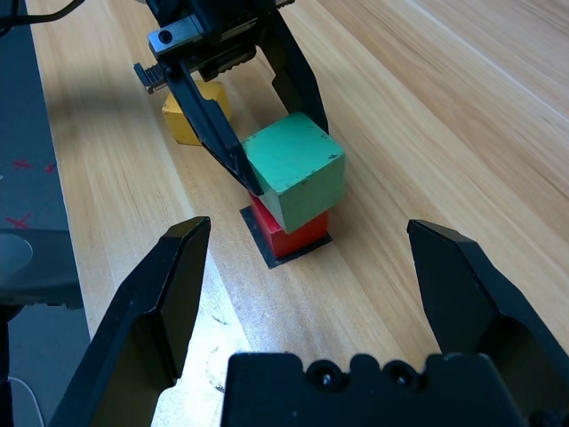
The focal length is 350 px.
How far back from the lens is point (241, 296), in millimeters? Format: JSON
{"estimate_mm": 232}
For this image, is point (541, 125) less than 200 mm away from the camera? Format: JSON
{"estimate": false}
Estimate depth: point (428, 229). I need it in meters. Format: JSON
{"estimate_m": 0.118}
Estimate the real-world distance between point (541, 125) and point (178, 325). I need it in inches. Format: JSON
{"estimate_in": 12.7}
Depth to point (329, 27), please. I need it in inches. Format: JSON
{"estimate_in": 14.6}
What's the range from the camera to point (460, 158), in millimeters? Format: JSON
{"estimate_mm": 275}
